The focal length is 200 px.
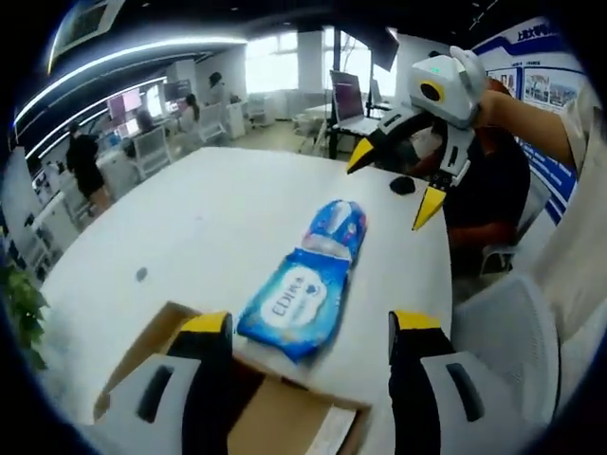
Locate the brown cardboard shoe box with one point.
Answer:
(256, 408)

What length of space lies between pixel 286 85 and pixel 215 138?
271.0cm

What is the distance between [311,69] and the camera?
3667 millimetres

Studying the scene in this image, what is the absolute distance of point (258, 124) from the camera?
164.19 inches

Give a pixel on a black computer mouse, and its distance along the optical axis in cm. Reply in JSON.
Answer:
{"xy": [402, 185], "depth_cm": 56.7}

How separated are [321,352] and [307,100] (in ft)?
16.188

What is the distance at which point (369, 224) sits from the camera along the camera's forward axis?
17.73 inches

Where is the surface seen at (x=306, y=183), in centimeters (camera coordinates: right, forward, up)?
(-1.3, 59.5, 12.8)

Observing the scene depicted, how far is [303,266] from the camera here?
1.041ft

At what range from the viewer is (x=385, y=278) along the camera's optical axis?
33.6 centimetres

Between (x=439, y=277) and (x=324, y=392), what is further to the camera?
(x=439, y=277)

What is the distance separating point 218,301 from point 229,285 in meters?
0.036

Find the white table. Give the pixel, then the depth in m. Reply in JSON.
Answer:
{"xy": [218, 209], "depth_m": 0.501}

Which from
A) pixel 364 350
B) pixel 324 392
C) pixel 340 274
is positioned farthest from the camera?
pixel 340 274

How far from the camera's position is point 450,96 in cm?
12.1

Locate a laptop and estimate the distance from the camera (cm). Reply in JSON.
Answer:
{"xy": [353, 106], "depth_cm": 81.3}

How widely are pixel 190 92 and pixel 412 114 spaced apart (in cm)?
399.3

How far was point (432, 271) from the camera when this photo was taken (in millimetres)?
339

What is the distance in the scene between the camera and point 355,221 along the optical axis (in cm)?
37.6

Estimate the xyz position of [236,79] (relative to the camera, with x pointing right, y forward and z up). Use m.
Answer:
(-2.066, 4.176, 4.070)

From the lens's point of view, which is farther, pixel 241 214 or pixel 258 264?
pixel 241 214
